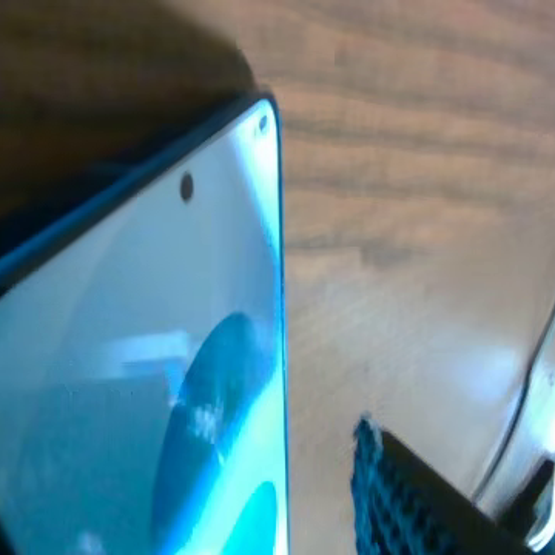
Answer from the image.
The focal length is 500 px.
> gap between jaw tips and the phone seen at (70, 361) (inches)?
1.8 inches
